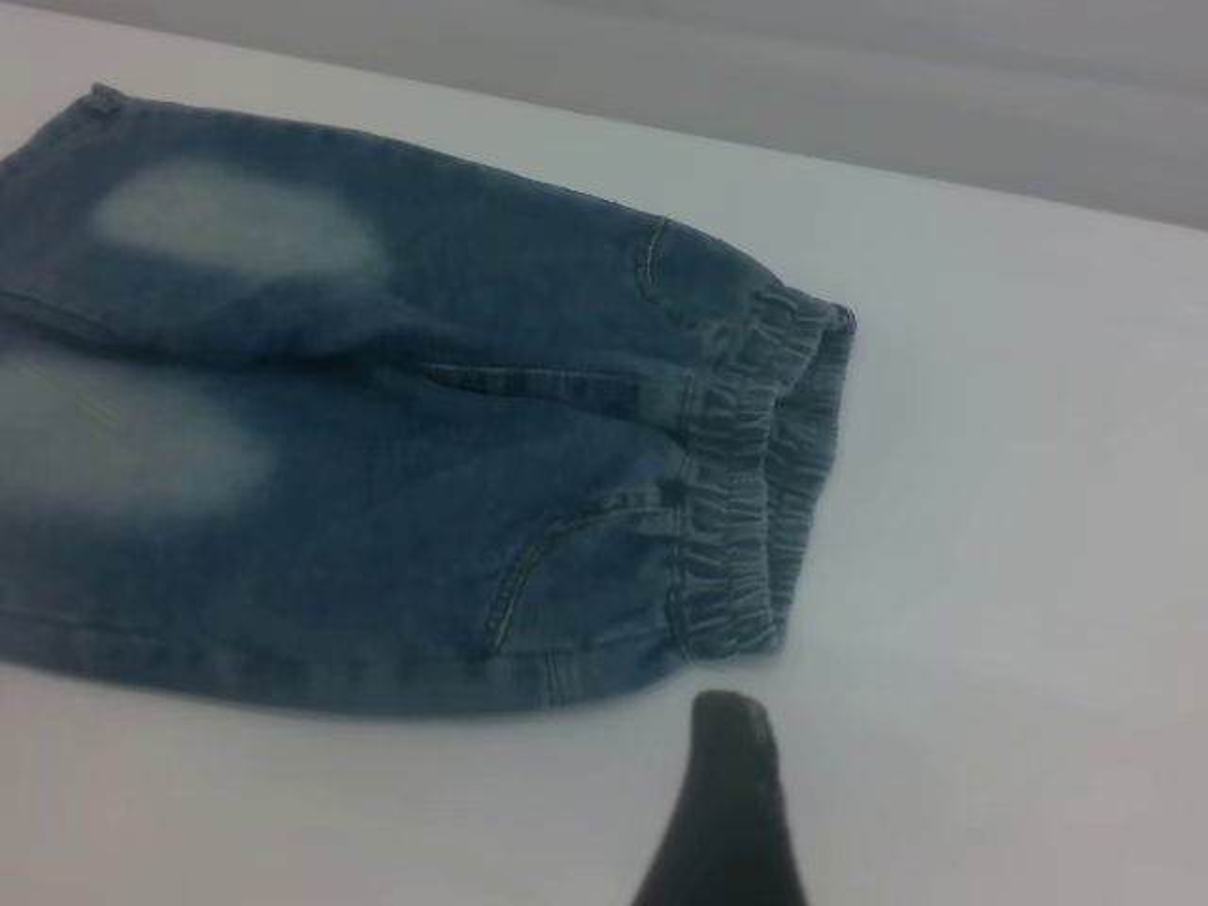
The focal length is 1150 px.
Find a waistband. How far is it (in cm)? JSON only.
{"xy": [746, 491], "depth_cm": 52.5}
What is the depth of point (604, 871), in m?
0.421
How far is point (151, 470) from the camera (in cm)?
53.0
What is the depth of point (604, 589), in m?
0.492
